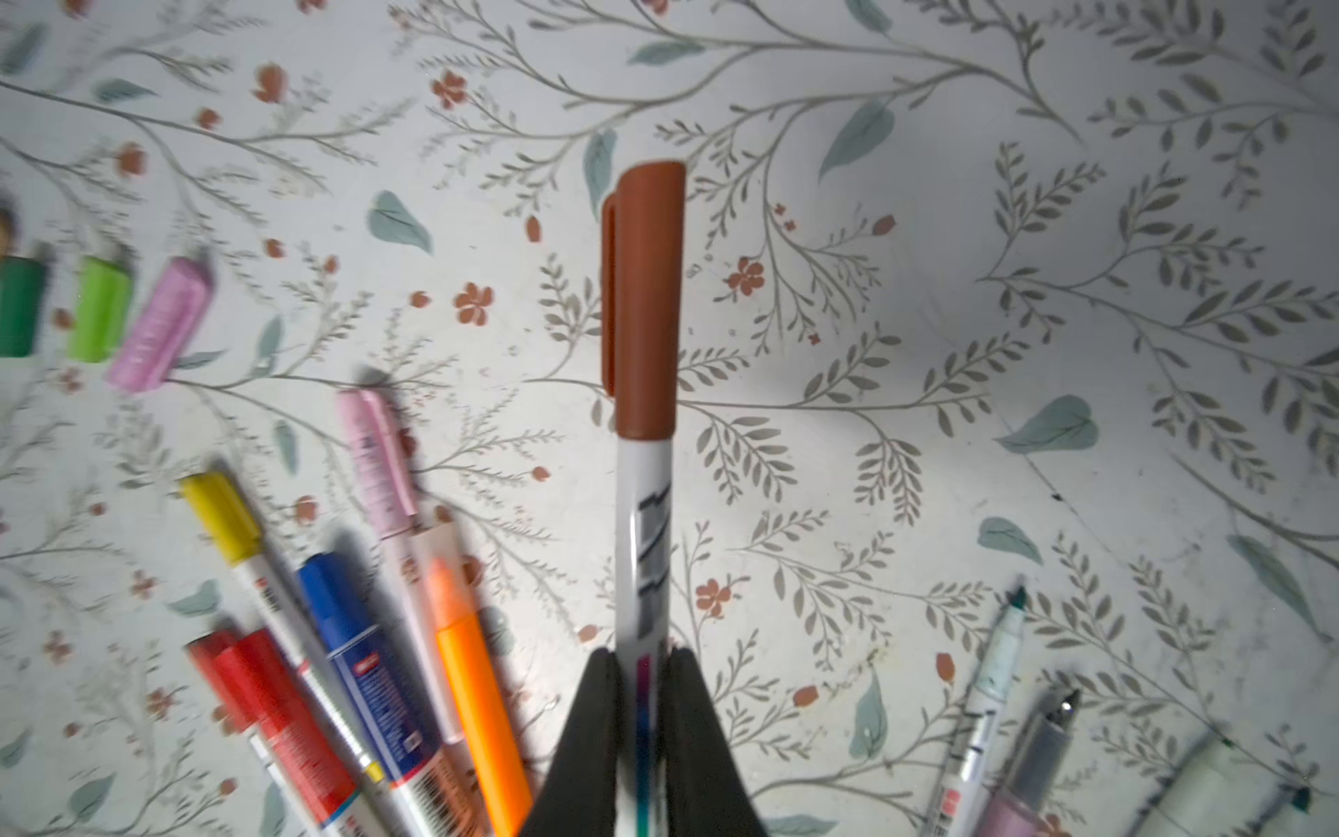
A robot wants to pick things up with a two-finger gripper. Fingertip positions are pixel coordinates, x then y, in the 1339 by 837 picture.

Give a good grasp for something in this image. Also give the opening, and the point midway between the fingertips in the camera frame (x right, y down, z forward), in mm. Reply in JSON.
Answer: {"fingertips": [[127, 407], [217, 248]], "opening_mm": 79, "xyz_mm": [-205, -32, 203]}

